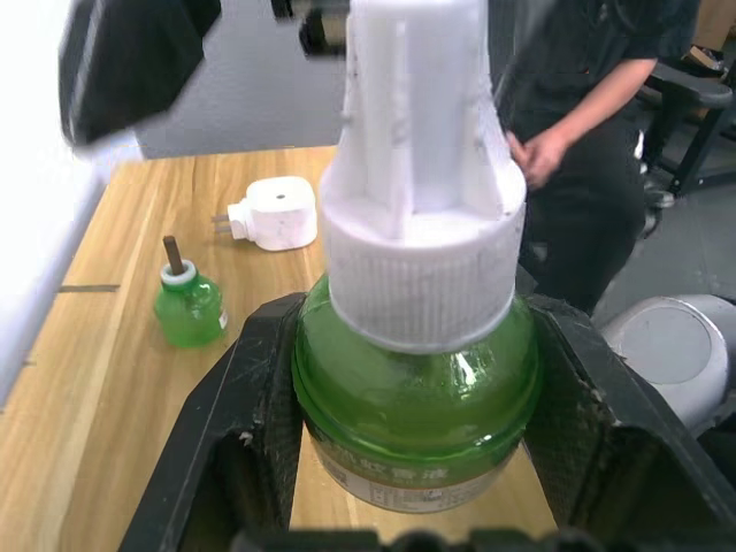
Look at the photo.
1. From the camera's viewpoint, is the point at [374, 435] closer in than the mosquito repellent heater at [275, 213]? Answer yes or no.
Yes.
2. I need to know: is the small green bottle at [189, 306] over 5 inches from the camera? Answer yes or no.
Yes.
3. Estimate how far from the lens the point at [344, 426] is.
It's 66 millimetres away.
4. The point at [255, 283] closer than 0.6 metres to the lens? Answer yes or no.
Yes.
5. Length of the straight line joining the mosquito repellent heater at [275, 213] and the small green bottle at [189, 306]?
Looks like 104 millimetres.
